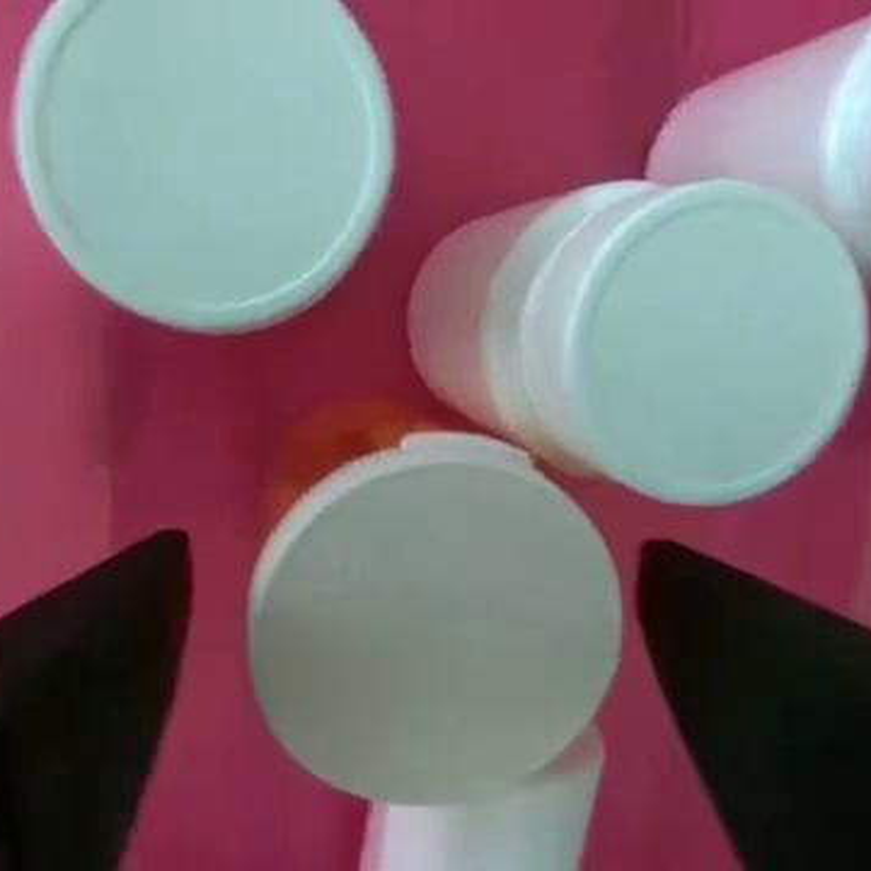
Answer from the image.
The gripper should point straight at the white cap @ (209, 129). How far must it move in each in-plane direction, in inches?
1.0 inches left, 2.3 inches up
